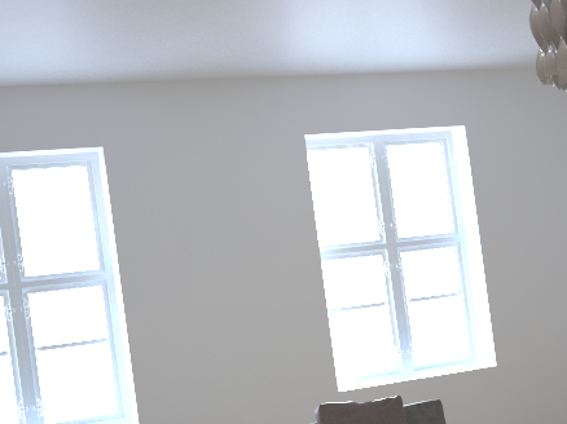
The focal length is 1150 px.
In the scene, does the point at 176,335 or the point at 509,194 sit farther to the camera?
the point at 509,194

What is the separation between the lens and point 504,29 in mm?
6961

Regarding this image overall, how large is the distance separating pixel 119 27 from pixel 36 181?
164 centimetres

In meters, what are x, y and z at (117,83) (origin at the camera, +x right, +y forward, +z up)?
(-1.01, 7.32, 0.78)

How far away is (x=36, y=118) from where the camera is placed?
7133 millimetres

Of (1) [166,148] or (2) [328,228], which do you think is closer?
(1) [166,148]

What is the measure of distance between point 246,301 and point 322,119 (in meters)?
1.33

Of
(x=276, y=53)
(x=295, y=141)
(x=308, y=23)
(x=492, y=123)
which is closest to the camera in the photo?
(x=308, y=23)

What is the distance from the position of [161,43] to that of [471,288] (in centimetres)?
300

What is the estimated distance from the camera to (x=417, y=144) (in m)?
8.18

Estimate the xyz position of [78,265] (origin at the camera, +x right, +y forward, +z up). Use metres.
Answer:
(-1.27, 7.35, -0.34)

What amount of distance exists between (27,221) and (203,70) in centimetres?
142

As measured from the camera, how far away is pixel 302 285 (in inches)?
296

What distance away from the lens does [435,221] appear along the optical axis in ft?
26.8

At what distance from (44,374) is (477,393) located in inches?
113

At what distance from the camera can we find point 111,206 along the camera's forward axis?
23.6 ft

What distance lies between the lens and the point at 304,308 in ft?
24.6

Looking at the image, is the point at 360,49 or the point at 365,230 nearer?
the point at 360,49

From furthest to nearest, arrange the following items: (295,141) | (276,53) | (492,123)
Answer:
(492,123)
(295,141)
(276,53)

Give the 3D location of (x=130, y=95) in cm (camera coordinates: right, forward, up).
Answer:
(-93, 733, 72)

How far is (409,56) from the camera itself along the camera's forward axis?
744cm

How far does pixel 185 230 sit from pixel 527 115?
2663 mm

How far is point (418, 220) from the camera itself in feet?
26.7
